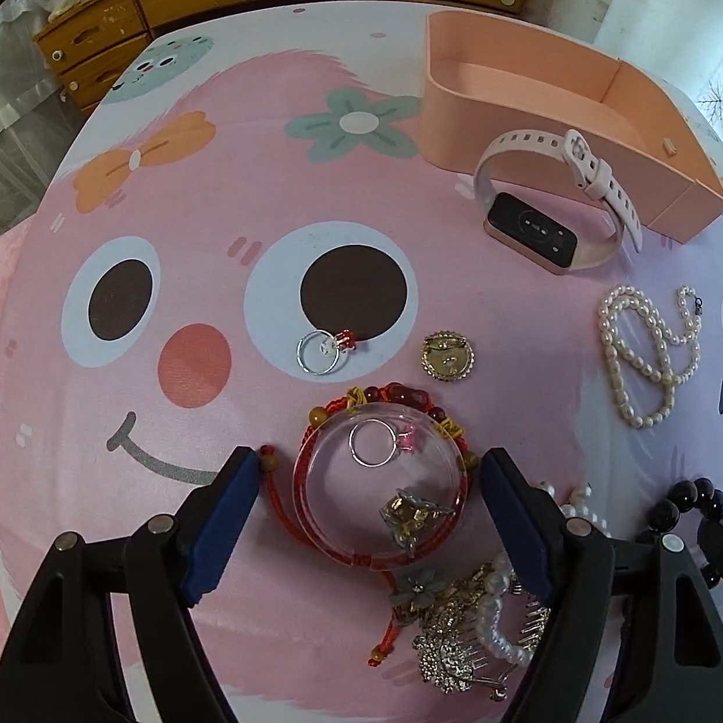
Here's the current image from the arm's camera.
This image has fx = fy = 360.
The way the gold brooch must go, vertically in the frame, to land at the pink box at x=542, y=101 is up.
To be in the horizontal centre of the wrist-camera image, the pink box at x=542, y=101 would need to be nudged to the left.
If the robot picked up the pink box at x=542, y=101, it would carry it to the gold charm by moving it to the left in the frame.
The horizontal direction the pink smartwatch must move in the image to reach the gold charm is left.
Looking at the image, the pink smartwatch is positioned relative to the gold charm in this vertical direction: up.
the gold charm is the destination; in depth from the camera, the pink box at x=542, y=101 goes closer
